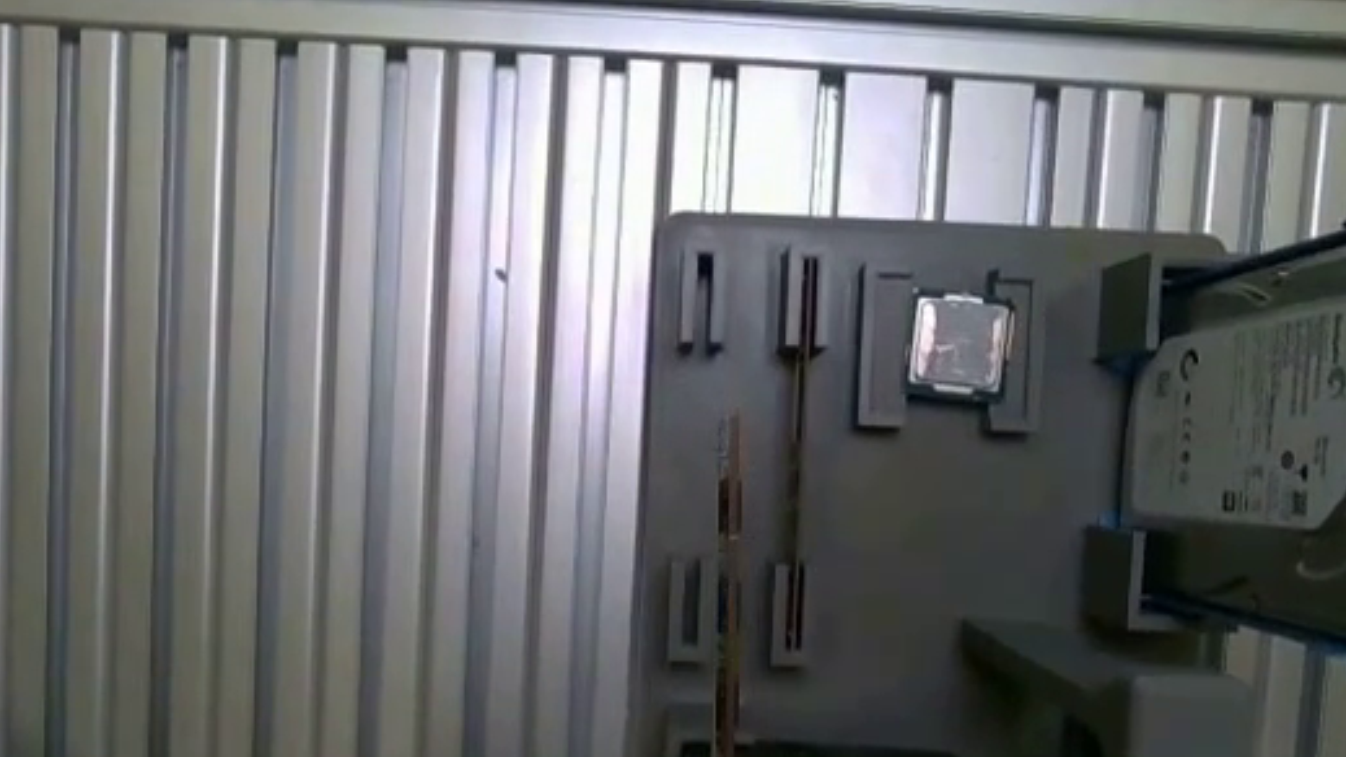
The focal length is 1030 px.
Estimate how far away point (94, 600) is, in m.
0.379
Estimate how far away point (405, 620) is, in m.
0.379
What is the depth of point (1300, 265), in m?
0.276
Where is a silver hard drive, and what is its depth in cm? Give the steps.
Pixel: (1292, 405)
Edges: (1288, 622), (1298, 262)
Size in the image = sqrt((1298 - 1288)^2 + (622 - 262)^2) = 360 px
Physical size ≈ 9.7 cm
Depth = focal length * physical size / size in the image = 1030 * 9.7 / 360 = 27.8 cm
